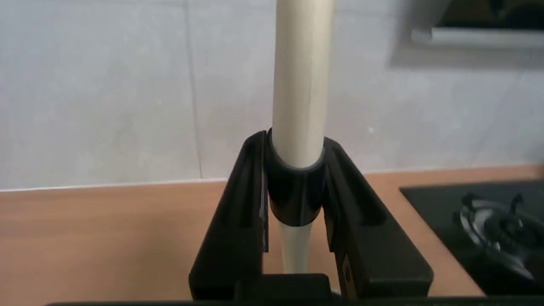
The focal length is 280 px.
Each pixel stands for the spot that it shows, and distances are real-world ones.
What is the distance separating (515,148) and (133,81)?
118.1 centimetres

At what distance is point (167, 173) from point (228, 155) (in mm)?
164

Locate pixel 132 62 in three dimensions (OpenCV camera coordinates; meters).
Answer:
(-0.278, -0.180, 0.551)

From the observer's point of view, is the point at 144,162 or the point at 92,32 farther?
the point at 144,162

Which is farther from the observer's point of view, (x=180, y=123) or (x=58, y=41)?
(x=180, y=123)

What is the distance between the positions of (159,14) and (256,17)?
18.1cm

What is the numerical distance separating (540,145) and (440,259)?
74.7 cm

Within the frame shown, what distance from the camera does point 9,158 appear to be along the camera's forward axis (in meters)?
0.62

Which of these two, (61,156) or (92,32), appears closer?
(92,32)

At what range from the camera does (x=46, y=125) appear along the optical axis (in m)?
0.59

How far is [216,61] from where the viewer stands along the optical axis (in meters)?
0.58

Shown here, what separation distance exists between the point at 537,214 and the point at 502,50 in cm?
45.8

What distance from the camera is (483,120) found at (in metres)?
0.83

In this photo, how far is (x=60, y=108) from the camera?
578mm

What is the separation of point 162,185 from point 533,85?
106.4 centimetres

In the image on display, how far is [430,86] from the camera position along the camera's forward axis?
71.8 cm

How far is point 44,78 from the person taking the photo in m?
0.54

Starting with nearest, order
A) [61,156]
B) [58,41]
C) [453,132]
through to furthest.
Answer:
[58,41] < [61,156] < [453,132]

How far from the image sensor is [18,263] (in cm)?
46.1

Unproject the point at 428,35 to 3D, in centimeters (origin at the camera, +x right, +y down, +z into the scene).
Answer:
(31.0, -23.3, 54.5)

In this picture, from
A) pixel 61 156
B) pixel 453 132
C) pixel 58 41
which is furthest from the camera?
pixel 453 132

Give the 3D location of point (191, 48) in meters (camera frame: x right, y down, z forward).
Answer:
(-0.161, -0.210, 0.557)

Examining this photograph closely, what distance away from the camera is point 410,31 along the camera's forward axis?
621 millimetres
